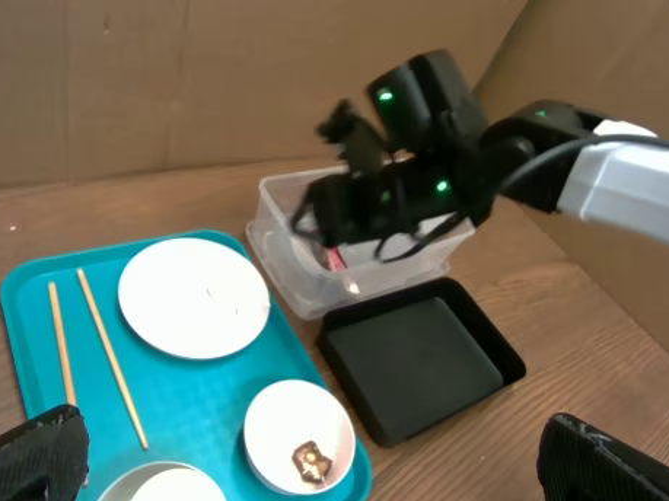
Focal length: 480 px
What's the grasp width for the bowl at [295, 415]? Answer: roughly 4.7 inches
Give me the range from the camera to the tray at [191, 395]. Answer: roughly 20.8 inches
